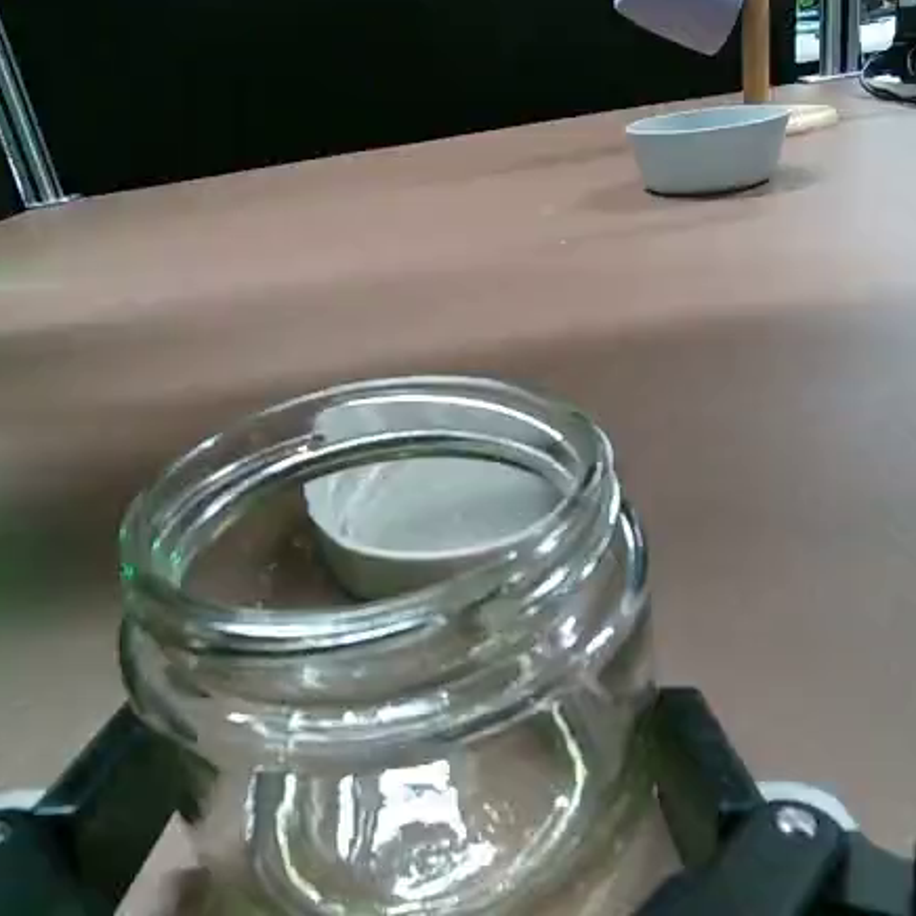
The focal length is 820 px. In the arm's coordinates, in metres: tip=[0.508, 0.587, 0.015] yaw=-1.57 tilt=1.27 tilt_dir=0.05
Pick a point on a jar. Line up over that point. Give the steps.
Jar: at (425, 801)
Spot straight below the gripper: (424, 700)
Error right in the picture ≈ 0.005 m
Error up in the picture ≈ -0.038 m
Picture right, in the arm's axes = (cos(yaw), sin(yaw)) = (cos(-1.57), sin(-1.57)) = (0.001, -1.000)
Picture up, in the arm's axes = (-sin(yaw), cos(yaw)) = (1.000, 0.001)
Move = error right × picture right + error up × picture up = 0.005 × (0.001, -1.000) + (-0.038) × (1.000, 0.001) = (-0.038, -0.005) m
Target = tip + move = (0.508, 0.587) + (-0.038, -0.005) = (0.470, 0.582) m
Length of the move = √((-0.038)² + (-0.005)²) = 0.038 m
Lined up before moving (within 0.02 m)? 0.038 ≥ 0.02, so no
